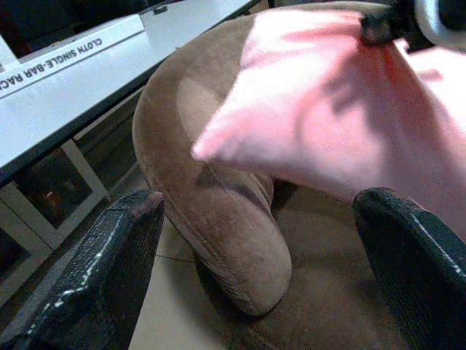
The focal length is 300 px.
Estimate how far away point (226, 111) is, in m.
0.369
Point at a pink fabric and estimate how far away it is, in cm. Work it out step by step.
Position in the image: (333, 114)
Edge pixels: (329, 193), (372, 47)
Apparent size = √((372 − 329)² + (193 − 47)²) = 152 px
Real size ≈ 16.7 cm
Depth = focal length × real size ÷ apparent size = 300 × 16.7 ÷ 152 = 33.0 cm
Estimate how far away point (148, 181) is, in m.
0.482
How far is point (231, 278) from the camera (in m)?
0.436
